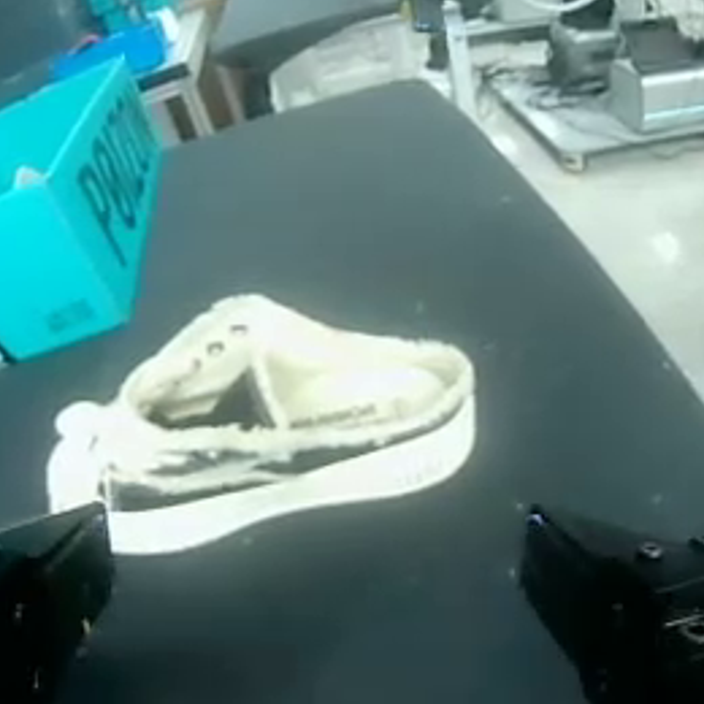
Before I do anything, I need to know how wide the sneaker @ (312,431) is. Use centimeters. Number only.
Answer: 12.6
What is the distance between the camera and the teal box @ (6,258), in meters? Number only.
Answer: 0.428
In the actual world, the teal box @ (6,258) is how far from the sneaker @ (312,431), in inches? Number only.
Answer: 12.7
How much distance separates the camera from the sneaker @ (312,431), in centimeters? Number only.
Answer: 26.0
